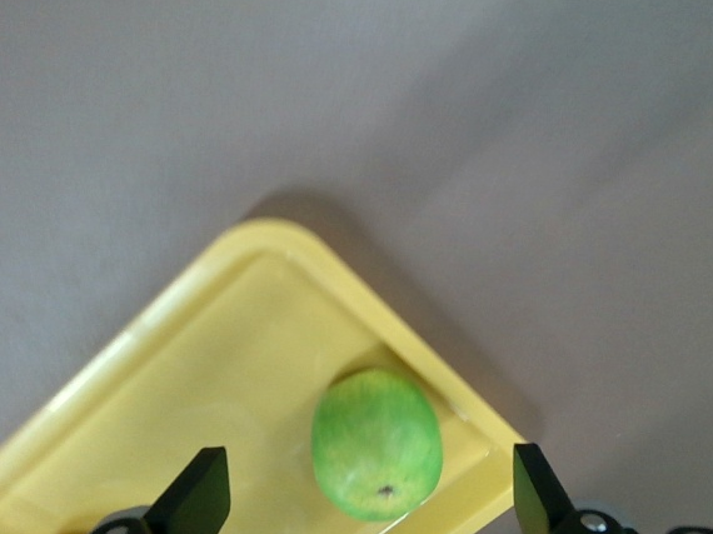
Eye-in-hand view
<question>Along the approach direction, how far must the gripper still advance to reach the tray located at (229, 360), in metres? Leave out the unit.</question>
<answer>0.130</answer>
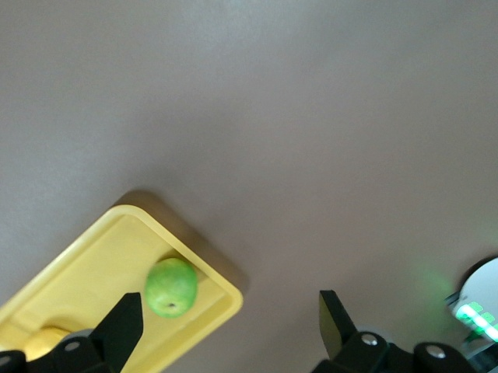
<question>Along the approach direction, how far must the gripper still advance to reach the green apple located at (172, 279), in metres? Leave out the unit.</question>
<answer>0.253</answer>
